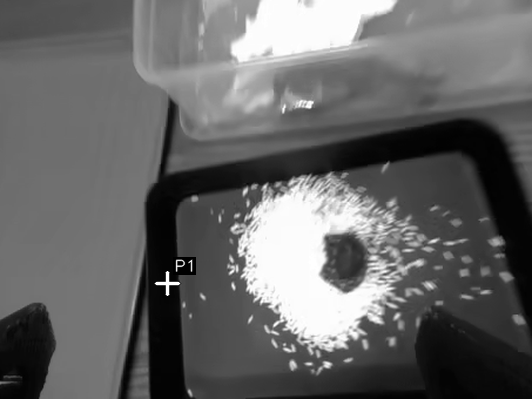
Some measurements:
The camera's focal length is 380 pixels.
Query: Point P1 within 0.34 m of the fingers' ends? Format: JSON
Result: {"answer": true}
